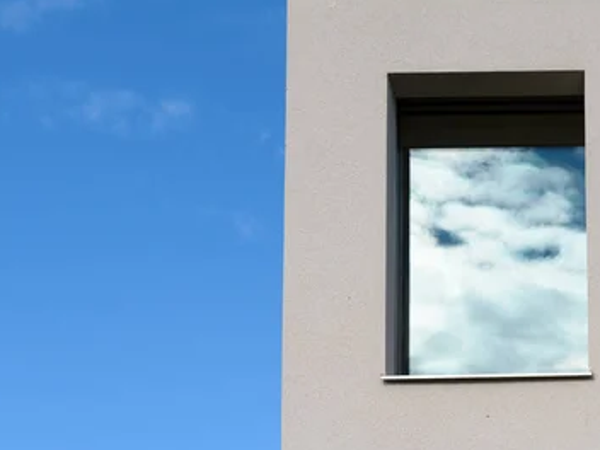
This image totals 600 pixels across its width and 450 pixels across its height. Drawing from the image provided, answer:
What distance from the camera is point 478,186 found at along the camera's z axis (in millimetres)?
17796

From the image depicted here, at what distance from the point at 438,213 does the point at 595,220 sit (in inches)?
59.4

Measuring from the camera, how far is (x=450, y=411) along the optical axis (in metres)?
16.4

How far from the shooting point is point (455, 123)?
18004mm

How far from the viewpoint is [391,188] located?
17.3 meters

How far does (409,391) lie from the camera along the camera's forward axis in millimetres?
16519

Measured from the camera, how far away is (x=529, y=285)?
17.4 m

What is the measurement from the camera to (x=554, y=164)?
17811 millimetres

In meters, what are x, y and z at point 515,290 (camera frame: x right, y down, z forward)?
(1.94, 0.59, 17.41)

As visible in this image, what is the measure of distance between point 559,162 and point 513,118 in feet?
1.99

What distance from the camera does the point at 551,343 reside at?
56.2ft

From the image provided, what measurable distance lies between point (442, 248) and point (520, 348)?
1.19 m

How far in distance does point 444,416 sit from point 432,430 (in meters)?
0.16

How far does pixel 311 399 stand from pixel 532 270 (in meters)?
2.47

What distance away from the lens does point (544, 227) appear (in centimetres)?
1756

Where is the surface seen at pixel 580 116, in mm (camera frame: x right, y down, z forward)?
(2591, -1000, 17892)

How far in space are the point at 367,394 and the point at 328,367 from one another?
0.41 metres

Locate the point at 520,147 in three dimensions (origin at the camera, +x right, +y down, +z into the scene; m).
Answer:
(2.04, -0.72, 17.92)
